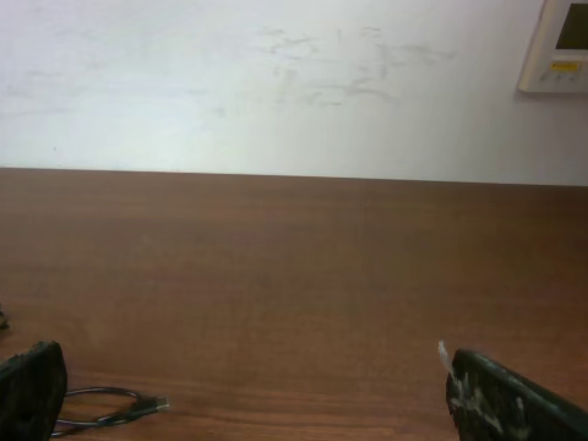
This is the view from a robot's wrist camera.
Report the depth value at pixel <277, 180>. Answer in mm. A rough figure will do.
613 millimetres
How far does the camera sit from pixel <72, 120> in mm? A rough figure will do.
575 millimetres
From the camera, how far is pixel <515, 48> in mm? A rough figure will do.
555 millimetres
